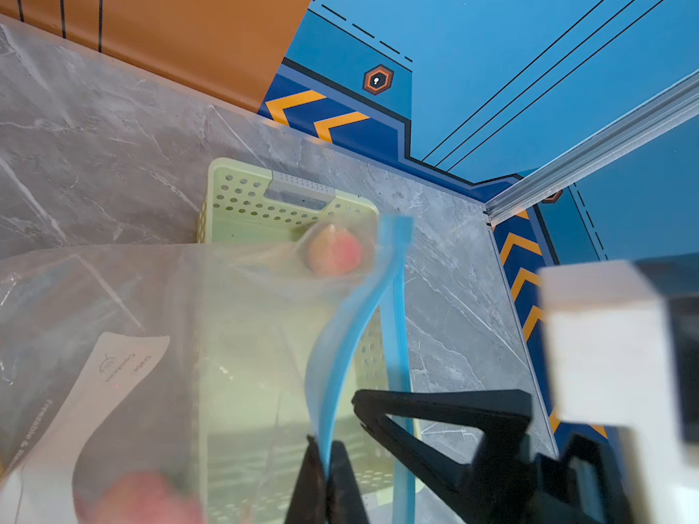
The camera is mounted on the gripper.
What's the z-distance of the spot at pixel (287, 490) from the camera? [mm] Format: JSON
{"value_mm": 307}
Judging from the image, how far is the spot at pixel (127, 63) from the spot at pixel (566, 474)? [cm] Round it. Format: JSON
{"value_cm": 53}
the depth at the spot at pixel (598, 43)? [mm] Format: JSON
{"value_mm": 508}
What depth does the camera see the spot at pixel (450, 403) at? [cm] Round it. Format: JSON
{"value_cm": 16}
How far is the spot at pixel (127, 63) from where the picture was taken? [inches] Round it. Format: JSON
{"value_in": 16}
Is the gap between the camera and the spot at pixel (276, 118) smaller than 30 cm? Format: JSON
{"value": false}
